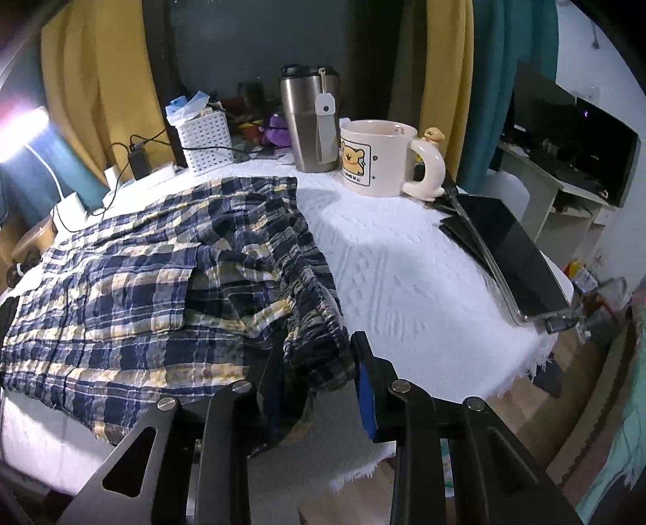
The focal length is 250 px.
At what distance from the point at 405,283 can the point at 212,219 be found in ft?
0.631

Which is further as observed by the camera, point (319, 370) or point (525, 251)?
point (525, 251)

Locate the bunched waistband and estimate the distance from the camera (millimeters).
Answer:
(315, 323), 126 millimeters

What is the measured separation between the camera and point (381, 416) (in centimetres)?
6.8

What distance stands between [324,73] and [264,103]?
0.287 m

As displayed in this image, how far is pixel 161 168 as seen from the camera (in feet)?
1.433

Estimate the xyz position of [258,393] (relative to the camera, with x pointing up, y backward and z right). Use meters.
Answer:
(-0.040, -0.077, -0.021)

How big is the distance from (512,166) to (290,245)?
950 millimetres

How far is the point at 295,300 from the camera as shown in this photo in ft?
0.470

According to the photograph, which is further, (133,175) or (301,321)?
(133,175)

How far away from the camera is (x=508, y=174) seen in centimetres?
58.7

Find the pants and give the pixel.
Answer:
(133, 283)

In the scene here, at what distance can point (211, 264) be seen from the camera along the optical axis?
17.2 cm

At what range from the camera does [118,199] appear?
1.296ft

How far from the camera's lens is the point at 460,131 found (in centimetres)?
47.0

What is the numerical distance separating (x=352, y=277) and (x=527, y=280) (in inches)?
6.24

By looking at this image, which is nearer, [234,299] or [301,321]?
[301,321]

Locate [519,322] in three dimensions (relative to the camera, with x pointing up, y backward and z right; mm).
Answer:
(-36, -147, 155)

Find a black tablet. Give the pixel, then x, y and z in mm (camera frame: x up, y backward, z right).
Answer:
(509,250), at (24, -184, 176)

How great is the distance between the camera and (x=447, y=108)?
41.8 centimetres
